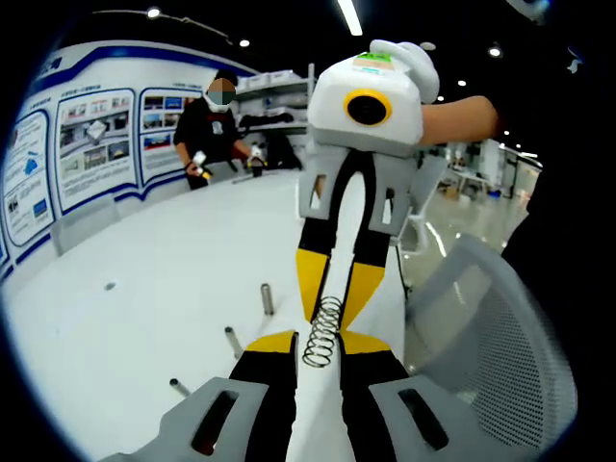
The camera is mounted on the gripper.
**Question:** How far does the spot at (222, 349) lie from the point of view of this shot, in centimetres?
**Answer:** 23.1

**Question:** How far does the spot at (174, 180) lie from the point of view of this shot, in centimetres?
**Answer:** 200.3

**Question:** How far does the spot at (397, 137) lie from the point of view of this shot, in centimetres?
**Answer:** 11.1

